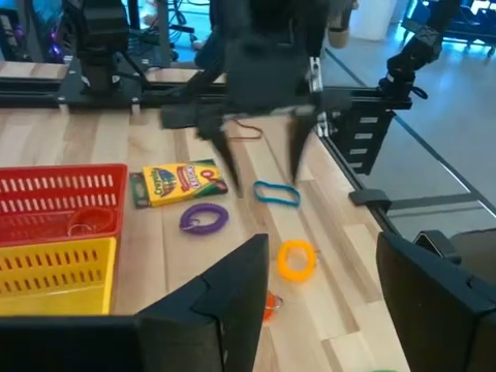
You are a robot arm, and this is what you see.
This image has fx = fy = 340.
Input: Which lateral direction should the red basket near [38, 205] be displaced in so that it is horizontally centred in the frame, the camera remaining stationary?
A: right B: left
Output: A
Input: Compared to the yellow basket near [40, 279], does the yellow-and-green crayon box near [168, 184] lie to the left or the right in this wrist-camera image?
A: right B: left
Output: A
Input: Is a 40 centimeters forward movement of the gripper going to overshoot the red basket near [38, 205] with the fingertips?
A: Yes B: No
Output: A
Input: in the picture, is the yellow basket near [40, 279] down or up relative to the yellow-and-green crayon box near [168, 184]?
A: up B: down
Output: B
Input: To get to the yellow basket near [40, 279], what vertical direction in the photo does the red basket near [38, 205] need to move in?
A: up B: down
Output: B
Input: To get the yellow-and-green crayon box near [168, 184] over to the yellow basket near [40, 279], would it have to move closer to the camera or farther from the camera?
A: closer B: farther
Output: A
